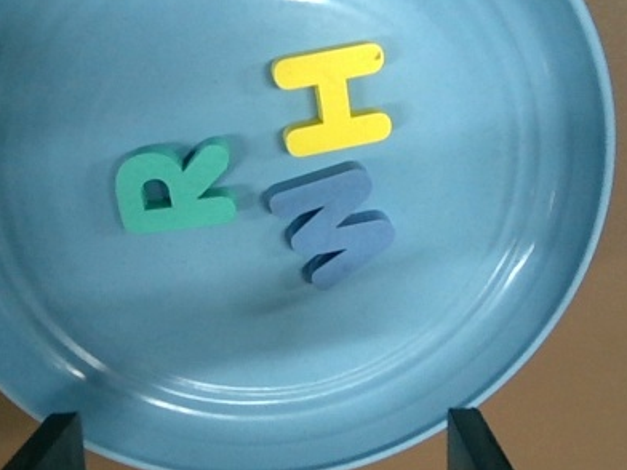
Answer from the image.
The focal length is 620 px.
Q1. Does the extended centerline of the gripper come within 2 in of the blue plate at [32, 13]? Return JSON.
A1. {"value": false}

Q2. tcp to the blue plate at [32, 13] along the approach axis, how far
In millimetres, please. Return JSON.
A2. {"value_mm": 8}

